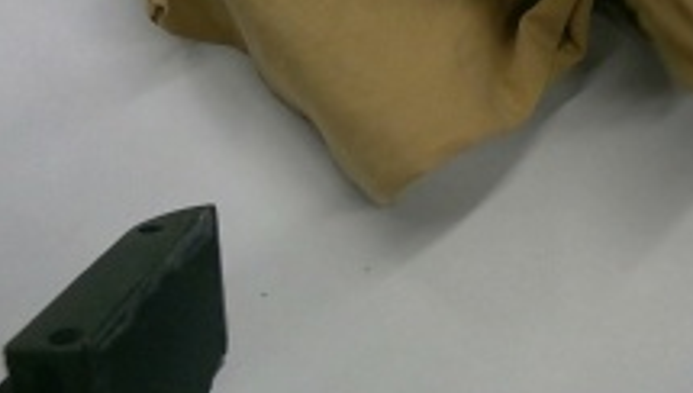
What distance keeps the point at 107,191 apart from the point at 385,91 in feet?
0.29

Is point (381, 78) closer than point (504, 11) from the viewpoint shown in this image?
Yes

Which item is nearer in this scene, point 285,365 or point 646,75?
point 285,365

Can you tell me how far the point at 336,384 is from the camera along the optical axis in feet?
0.66

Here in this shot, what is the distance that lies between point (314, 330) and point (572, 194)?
10.6 centimetres

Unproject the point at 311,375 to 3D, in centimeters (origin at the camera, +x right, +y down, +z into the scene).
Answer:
(-1.0, 5.1, 20.1)

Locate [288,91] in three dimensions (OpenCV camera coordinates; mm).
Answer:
(-17, -32, 217)

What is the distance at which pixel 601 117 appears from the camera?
26.6 cm

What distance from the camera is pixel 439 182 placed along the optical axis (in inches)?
9.40

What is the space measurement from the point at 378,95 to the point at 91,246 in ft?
0.30

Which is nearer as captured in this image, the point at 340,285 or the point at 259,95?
the point at 340,285

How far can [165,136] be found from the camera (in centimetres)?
22.8

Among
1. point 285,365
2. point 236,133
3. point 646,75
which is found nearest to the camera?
point 285,365

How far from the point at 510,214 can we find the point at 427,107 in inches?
2.16

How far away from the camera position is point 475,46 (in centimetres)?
22.8

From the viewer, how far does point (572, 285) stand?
0.752 feet

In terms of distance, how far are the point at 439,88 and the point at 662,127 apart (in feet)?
0.37

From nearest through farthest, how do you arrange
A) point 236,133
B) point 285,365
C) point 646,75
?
1. point 285,365
2. point 236,133
3. point 646,75

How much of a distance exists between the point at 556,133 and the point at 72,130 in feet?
0.54

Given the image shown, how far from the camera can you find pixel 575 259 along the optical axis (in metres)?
0.23

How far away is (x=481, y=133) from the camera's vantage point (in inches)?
8.55

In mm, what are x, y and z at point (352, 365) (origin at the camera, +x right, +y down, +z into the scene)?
(2, 49, 204)

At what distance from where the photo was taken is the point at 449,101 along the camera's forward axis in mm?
213
